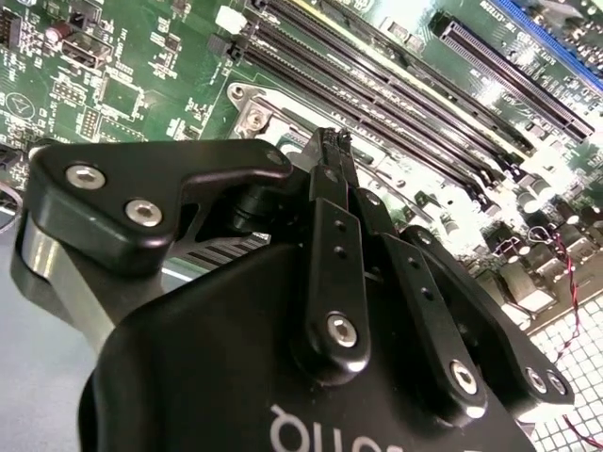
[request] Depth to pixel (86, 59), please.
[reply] 147 mm
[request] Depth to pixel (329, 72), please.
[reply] 158 mm
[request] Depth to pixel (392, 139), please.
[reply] 179 mm
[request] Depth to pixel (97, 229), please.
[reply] 69 mm
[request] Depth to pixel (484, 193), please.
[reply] 187 mm
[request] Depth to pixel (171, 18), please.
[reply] 148 mm
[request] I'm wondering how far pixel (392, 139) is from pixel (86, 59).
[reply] 136 mm
